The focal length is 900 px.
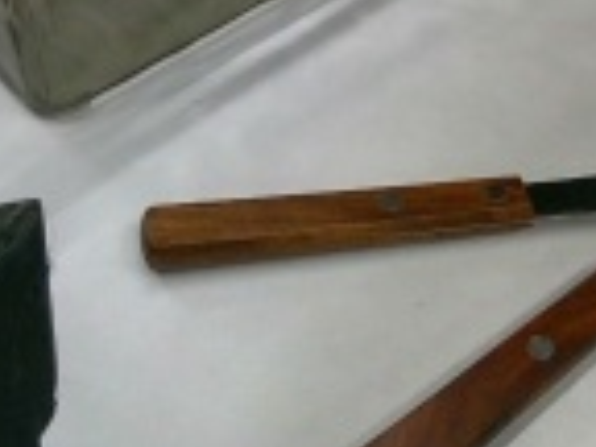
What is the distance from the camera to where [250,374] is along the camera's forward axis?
0.206 metres

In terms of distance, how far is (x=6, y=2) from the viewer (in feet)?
0.712

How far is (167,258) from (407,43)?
10.9 centimetres

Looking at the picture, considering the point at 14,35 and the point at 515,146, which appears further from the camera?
the point at 515,146

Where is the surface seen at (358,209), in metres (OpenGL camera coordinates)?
(0.015, 0.004, -0.224)

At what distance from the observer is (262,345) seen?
0.690 feet

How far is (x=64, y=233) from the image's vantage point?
0.227m

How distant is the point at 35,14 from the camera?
218 millimetres

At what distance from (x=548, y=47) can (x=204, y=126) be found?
112 mm

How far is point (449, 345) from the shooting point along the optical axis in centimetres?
21.3

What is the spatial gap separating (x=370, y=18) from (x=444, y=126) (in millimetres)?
49

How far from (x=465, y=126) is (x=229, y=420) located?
11.1 centimetres

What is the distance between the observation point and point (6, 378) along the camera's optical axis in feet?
0.288

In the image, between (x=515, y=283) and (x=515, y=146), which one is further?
(x=515, y=146)

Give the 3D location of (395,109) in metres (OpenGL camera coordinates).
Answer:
(0.028, 0.033, -0.258)

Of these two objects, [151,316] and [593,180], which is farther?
[593,180]

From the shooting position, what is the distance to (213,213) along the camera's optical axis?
0.724ft

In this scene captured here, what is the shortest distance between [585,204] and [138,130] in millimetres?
122

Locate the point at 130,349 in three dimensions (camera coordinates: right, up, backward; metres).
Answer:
(-0.038, -0.029, -0.208)

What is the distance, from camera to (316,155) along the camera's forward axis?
0.809 ft

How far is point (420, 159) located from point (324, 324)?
0.060m
